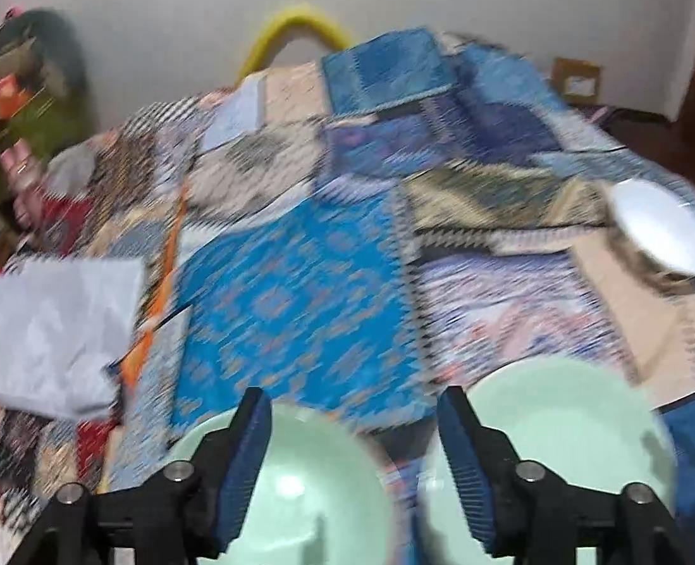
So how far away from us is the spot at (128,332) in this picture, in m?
About 0.514 metres from the camera.
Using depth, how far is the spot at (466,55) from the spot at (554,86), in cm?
roughly 93.5 centimetres
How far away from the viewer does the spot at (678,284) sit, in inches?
I'd estimate 12.0 inches.
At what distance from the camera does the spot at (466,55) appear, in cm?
Looks like 65.9 centimetres.
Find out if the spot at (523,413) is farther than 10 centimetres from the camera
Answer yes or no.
Yes
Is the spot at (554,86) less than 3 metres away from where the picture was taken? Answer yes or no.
Yes
